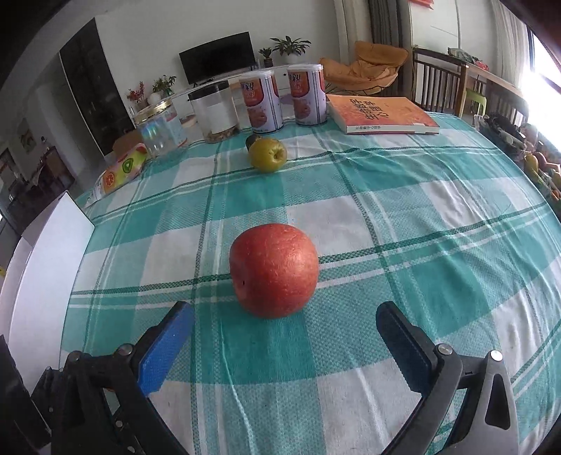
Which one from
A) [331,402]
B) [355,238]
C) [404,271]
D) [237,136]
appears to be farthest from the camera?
[237,136]

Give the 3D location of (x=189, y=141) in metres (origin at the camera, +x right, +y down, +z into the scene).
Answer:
(-0.205, -0.216, 0.401)

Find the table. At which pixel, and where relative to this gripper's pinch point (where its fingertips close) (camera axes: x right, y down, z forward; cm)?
(456, 217), offset (19.7, -6.3, 6.0)

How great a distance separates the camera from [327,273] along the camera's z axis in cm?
18.1

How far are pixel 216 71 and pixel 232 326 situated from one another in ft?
9.32

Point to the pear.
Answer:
[267, 154]

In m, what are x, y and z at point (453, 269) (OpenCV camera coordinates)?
(0.160, 0.027, 0.157)

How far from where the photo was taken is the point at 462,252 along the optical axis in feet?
0.54

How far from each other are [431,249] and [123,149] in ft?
10.24

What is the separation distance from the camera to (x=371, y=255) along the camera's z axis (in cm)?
18.4

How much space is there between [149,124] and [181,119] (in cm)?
242.5

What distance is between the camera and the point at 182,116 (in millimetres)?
2160

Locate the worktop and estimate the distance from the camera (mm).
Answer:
[403, 217], 202 mm

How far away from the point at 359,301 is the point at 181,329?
131 mm

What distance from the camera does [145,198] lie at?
1.022 feet

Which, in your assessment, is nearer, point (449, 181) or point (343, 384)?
point (343, 384)

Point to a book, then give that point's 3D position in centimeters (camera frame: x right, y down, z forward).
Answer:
(380, 114), at (17.8, -23.1, 31.8)

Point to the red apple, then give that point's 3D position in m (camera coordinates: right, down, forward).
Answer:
[274,270], at (-0.005, 0.017, 0.123)

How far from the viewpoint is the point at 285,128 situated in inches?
14.57

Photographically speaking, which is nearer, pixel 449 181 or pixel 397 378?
pixel 397 378

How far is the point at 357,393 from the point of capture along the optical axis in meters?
0.12

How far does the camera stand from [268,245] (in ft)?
0.41
